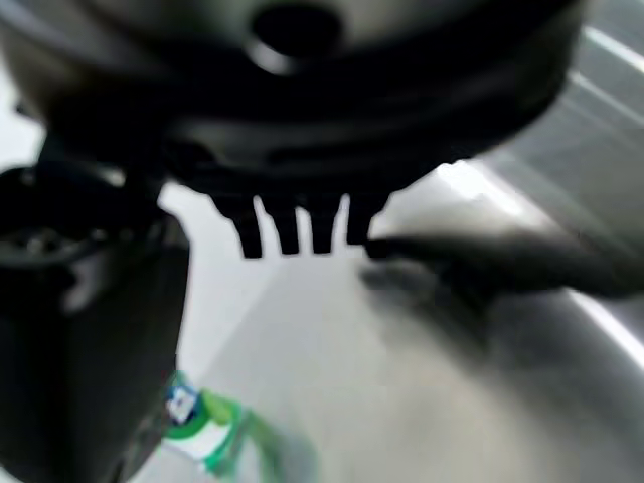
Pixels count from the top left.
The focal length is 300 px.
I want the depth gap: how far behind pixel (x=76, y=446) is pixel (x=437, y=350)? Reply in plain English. Along the viewing axis, pixel (x=437, y=350) lies beyond pixel (x=76, y=446) by 4 cm.
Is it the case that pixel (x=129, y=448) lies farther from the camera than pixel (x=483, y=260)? Nope
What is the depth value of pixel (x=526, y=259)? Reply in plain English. Pixel (x=526, y=259) is at a depth of 10 cm.
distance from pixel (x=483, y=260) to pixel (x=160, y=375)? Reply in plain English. Between pixel (x=483, y=260) and pixel (x=160, y=375), the distance is 11 cm.
